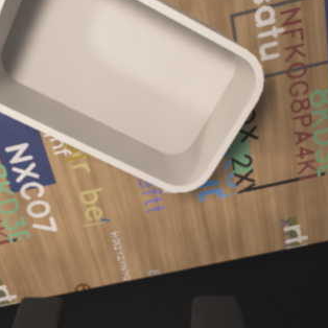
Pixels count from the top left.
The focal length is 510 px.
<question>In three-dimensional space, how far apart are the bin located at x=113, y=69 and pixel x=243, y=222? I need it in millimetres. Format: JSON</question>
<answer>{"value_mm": 172}</answer>
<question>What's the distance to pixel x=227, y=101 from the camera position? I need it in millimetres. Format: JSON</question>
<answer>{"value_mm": 379}</answer>
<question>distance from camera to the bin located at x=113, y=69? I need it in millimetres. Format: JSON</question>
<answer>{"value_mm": 387}</answer>
